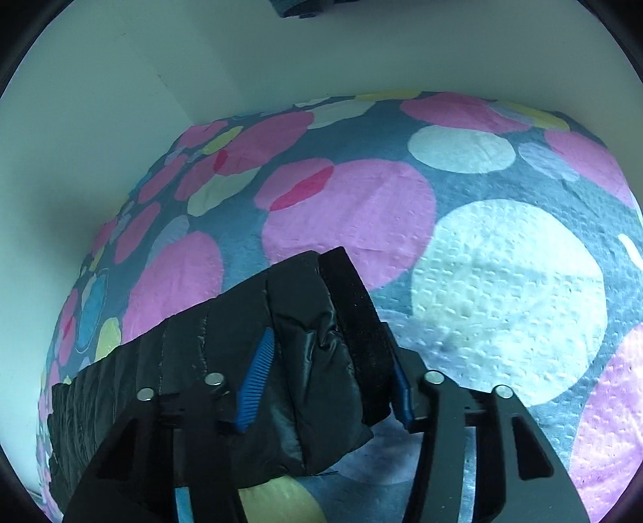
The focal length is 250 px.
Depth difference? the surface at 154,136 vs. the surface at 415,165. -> Just about 36.4 centimetres.
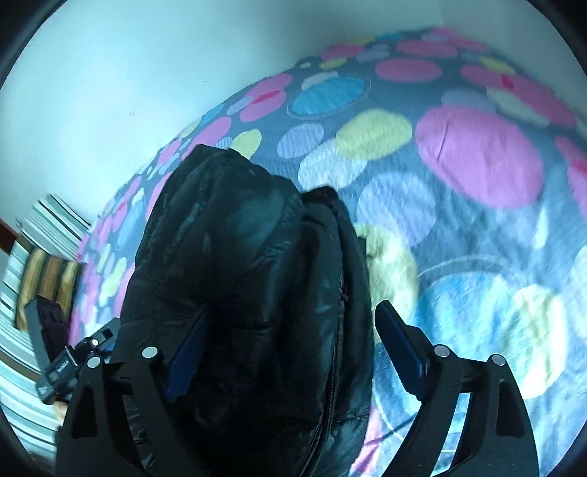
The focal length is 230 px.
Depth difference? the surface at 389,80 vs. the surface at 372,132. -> Just about 4.3 centimetres.
